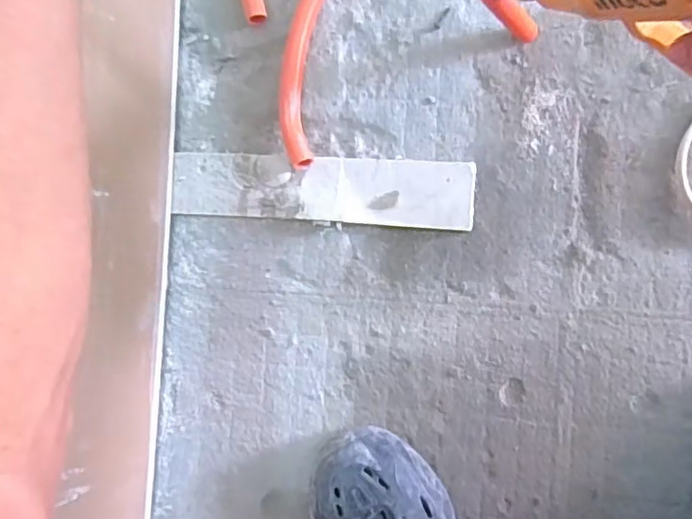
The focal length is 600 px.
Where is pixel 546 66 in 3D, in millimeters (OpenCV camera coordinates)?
(187, -179, 543)

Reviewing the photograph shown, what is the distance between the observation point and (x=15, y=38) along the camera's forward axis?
198mm

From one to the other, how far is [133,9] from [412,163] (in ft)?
0.950

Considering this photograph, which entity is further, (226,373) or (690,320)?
(226,373)

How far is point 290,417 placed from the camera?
1.951 ft

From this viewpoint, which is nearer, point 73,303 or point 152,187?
point 73,303

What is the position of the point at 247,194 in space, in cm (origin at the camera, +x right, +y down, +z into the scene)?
(-9.3, -6.4, 59.7)

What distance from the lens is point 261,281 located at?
23.76 inches

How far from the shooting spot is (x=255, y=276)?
606 mm

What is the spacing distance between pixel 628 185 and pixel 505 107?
13.2 cm

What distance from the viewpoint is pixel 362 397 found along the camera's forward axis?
57.7 centimetres

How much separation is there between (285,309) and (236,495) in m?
0.192

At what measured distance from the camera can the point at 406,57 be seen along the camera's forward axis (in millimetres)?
575

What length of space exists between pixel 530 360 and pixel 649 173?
0.200 metres

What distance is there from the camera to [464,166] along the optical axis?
0.548 m

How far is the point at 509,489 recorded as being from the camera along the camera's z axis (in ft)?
1.785

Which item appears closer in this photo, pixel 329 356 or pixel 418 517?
pixel 418 517

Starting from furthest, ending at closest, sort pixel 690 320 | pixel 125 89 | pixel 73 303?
1. pixel 125 89
2. pixel 690 320
3. pixel 73 303

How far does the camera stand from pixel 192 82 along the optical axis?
24.65 inches

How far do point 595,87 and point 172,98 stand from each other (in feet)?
1.334

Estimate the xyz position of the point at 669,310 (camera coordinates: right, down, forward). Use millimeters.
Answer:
(289, 45, 513)

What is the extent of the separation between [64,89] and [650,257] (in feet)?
1.583

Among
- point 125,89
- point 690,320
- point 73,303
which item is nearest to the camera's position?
point 73,303
